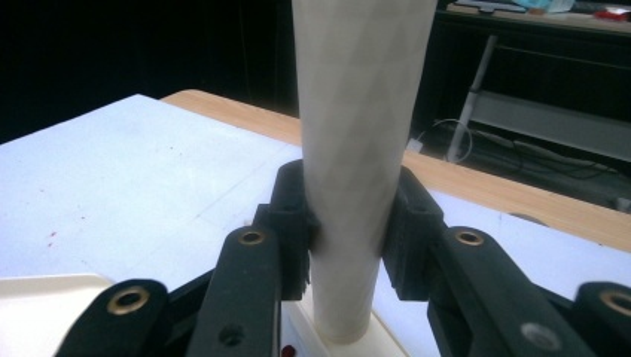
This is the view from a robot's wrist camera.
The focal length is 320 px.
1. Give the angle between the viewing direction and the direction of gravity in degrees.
Around 54 degrees
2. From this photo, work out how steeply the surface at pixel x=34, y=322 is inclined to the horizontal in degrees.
Around 3 degrees
